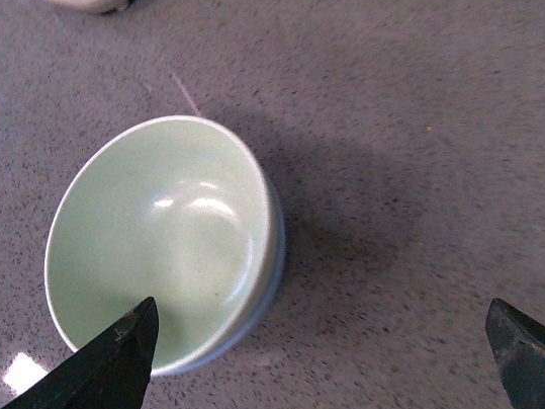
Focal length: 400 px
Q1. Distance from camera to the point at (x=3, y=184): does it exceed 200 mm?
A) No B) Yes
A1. B) Yes

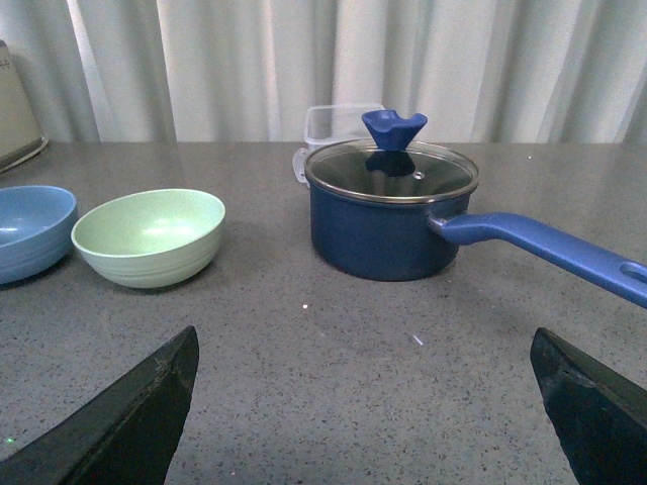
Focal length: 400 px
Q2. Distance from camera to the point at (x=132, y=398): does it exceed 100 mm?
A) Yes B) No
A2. B) No

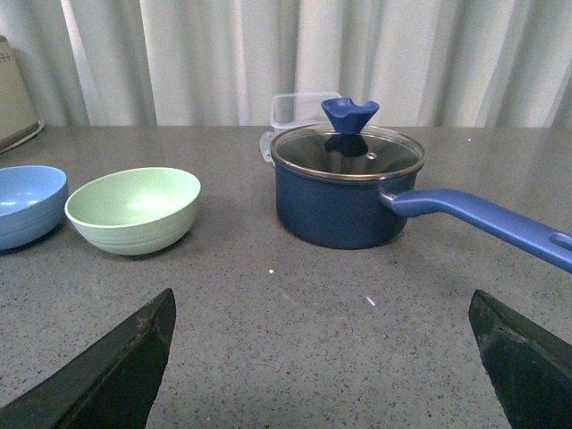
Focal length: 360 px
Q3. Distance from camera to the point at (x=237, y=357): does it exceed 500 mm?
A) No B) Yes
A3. A) No

